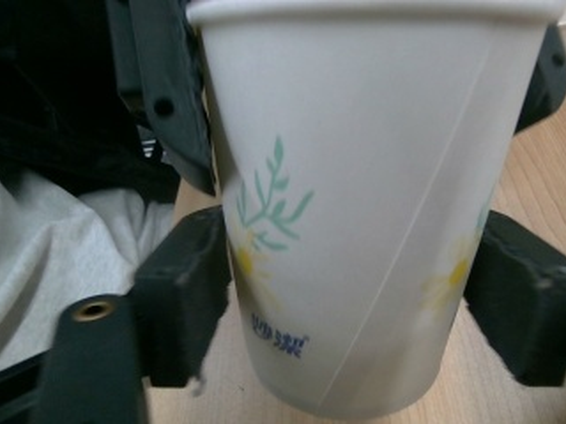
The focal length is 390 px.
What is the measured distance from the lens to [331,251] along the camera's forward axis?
2.58 inches

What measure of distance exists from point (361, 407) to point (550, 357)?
4.0cm

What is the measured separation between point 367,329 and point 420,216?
2.5 centimetres

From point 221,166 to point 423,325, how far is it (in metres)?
0.051

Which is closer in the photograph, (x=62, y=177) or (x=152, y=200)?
(x=62, y=177)

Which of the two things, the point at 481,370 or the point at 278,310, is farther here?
the point at 481,370

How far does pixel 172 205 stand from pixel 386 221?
27.4 centimetres

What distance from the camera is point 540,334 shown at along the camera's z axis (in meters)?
0.064

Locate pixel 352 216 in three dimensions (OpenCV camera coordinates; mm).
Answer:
(11, 1, 62)

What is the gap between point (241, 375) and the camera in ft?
0.669

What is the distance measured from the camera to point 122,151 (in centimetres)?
30.5

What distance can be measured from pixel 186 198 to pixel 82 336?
0.237 m

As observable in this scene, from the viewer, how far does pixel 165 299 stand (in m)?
0.067

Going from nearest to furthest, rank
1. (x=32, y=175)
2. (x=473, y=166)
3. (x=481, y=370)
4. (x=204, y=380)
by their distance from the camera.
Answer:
(x=473, y=166) → (x=481, y=370) → (x=204, y=380) → (x=32, y=175)

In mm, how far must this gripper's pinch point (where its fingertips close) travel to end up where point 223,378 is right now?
133

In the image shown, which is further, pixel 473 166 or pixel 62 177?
pixel 62 177

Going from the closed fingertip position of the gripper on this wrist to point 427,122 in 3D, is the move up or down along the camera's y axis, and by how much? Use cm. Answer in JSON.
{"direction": "up", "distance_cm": 1.9}

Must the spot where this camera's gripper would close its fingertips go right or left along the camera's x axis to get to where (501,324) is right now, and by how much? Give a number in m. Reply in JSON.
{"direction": "right", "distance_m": 0.026}

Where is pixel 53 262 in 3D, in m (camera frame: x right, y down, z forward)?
(-0.137, 0.030, 0.240)

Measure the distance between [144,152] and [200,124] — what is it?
25.8cm

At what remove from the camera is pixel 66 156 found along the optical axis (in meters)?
0.277

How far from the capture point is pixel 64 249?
0.247 m

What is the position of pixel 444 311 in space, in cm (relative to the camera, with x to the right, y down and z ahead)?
(3.3, 2.0, 7.6)

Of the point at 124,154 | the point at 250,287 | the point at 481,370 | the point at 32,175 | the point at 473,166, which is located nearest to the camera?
the point at 473,166

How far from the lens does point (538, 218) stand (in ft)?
0.713

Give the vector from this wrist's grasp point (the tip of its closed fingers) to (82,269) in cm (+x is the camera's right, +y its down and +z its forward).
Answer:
(-13.9, 2.9, 13.1)

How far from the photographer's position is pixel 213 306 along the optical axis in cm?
7.9
